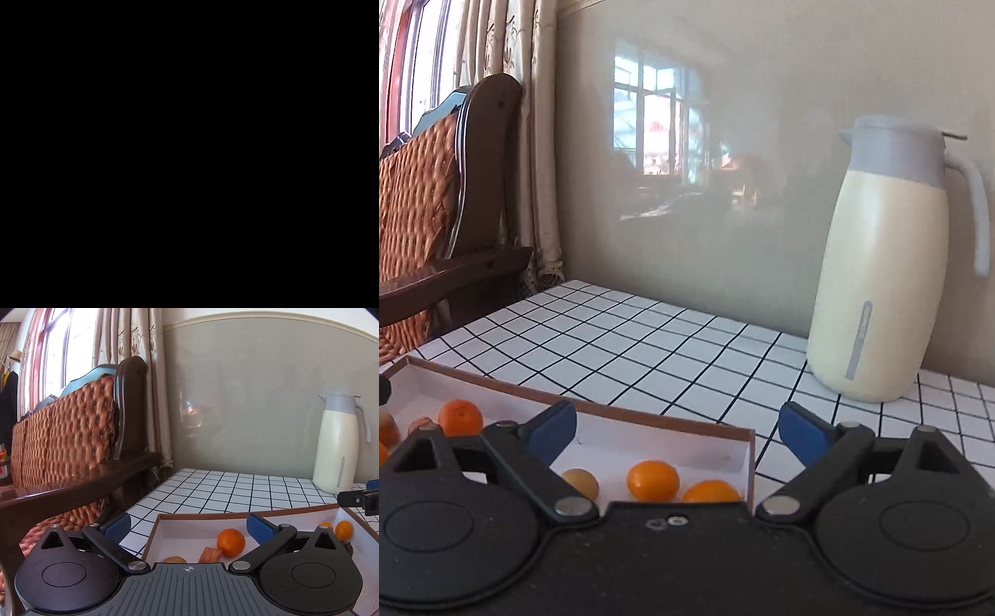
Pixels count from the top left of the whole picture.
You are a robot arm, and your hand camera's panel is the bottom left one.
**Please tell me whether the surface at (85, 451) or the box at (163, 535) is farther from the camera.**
surface at (85, 451)

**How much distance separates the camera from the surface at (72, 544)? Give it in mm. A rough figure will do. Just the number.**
65

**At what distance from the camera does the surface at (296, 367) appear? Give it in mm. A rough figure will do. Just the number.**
419

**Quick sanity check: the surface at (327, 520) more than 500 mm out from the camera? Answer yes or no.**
no

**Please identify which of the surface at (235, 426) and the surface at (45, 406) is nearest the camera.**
surface at (235, 426)

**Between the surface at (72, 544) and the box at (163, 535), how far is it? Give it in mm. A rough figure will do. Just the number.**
208

